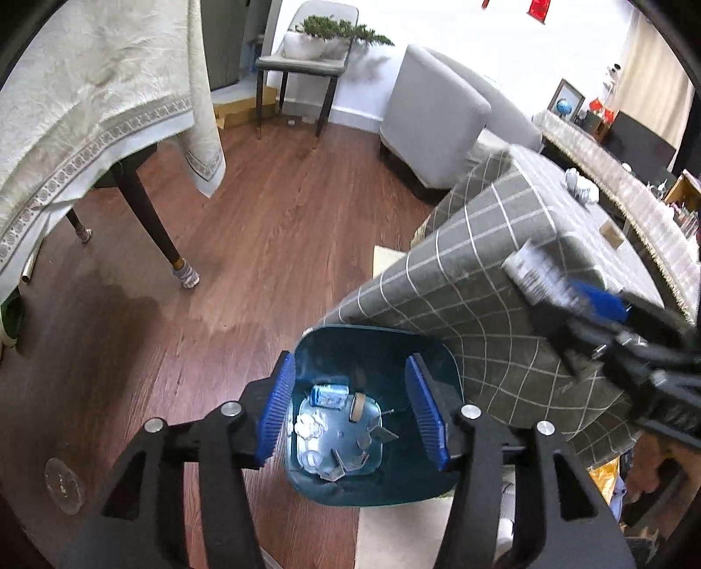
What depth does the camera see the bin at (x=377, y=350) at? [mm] 399
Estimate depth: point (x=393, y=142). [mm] 1088
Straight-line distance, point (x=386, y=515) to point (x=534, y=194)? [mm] 614
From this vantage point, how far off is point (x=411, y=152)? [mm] 1016
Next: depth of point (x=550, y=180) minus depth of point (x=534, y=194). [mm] 61
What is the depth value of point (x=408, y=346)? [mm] 376
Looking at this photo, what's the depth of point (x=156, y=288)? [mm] 583
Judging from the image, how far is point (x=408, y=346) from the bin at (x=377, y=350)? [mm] 49
